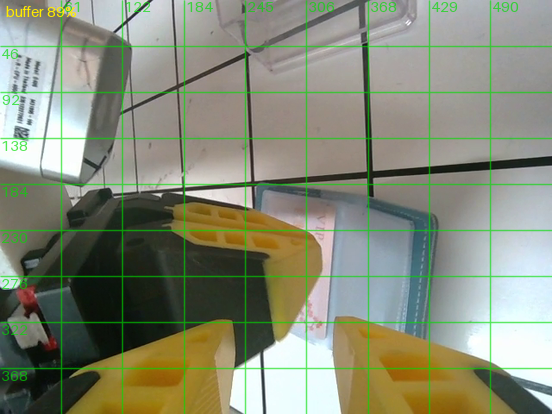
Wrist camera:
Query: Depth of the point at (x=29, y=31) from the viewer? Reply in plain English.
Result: Looks like 78 mm.
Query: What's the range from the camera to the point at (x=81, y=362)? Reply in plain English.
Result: About 89 mm.
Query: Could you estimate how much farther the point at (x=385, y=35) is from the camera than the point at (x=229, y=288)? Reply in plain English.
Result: 75 mm.
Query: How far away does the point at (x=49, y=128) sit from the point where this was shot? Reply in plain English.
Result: The camera is 85 mm from the point at (x=49, y=128).
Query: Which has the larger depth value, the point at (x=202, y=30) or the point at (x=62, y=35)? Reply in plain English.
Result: Looks like the point at (x=202, y=30).
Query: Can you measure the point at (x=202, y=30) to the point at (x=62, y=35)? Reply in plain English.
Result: Roughly 249 mm.
